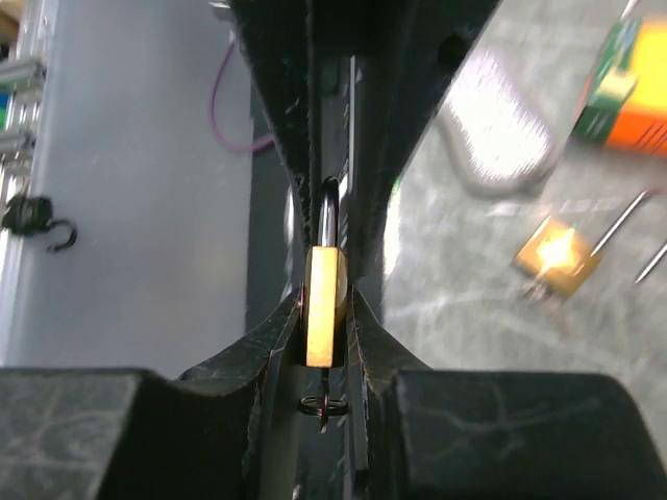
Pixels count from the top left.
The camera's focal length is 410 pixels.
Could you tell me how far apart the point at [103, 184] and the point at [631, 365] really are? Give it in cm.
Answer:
63.8 centimeters or so.
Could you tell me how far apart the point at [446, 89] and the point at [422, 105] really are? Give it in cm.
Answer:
0.7 centimeters or so.
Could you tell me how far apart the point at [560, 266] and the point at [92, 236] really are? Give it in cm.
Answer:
56.3 centimeters or so.
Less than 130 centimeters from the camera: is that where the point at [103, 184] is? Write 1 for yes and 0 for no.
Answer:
1
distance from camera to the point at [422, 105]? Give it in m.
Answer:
0.101 meters or so.
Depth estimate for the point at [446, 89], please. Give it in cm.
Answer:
Roughly 9.9 centimeters.
